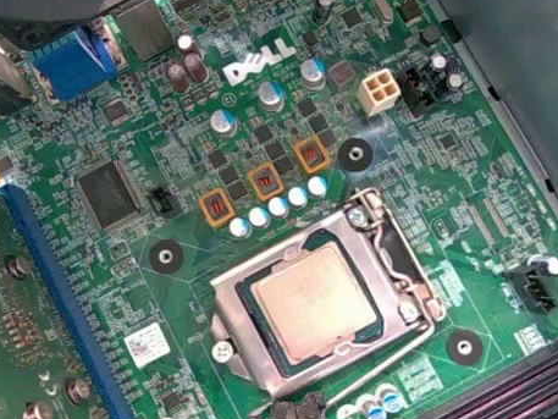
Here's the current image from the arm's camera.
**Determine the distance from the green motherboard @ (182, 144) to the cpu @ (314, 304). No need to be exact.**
My estimate is 7 cm.

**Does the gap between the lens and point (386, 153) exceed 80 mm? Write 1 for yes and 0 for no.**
1

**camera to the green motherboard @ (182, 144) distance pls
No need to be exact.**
Roughly 17 cm from the viewpoint.

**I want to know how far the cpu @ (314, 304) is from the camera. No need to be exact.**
It's about 16 cm away.

